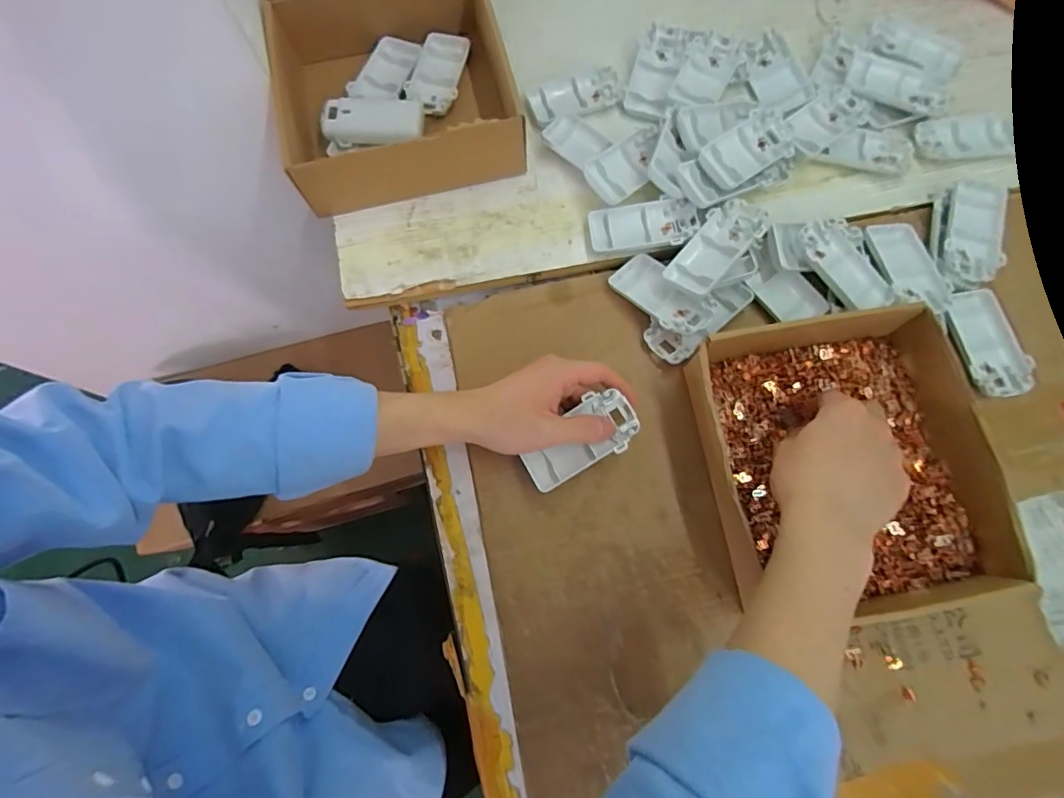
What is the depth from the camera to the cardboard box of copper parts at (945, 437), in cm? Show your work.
Edge pixels: (916, 304), (983, 573)
Actual size across the view ≈ 20.8 cm
Size in pixels = √((983 − 916)² + (573 − 304)²) = 277 px
Focal length ≈ 520 px
Distance from the camera = focal length × actual size ÷ size in pixels = 520 × 20.8 ÷ 277 = 39.0 cm
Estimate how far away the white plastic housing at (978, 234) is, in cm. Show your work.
Edge pixels: (973, 182), (970, 286)
Actual size across the view ≈ 9.5 cm
Size in pixels = √((973 − 970)² + (286 − 182)²) = 104 px
Distance from the camera = focal length × actual size ÷ size in pixels = 520 × 9.5 ÷ 104 = 47.5 cm
